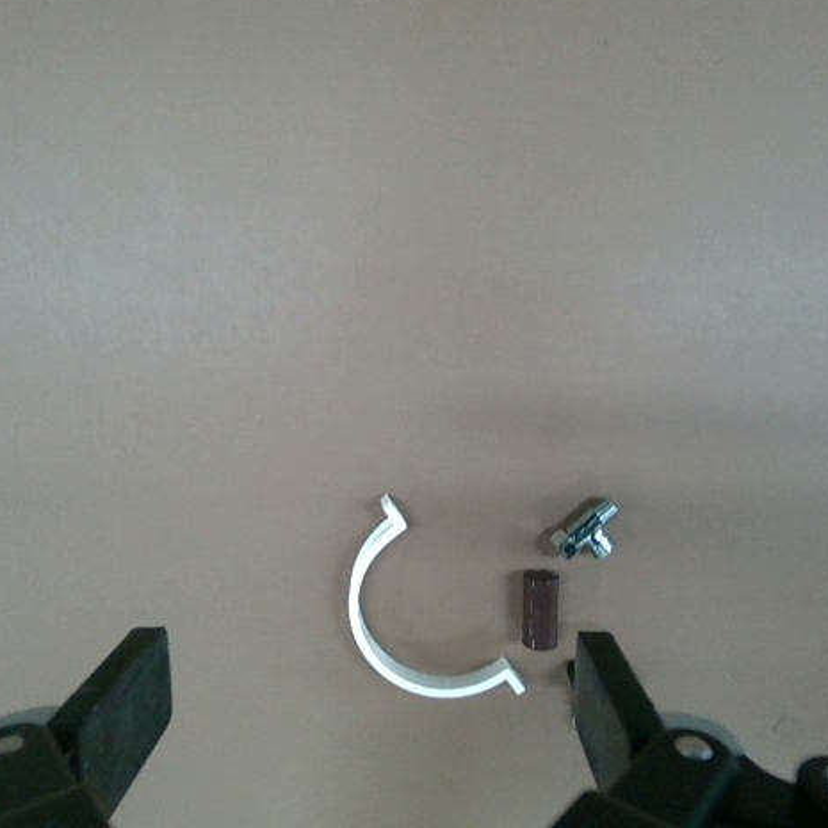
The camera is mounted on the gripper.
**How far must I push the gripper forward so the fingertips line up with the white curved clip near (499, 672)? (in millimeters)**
397

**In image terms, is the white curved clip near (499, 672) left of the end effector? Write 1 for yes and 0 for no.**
0

